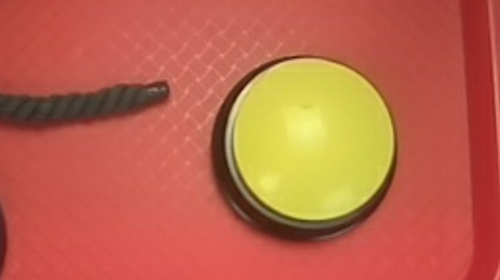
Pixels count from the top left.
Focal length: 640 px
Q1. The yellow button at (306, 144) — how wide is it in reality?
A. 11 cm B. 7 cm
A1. B.

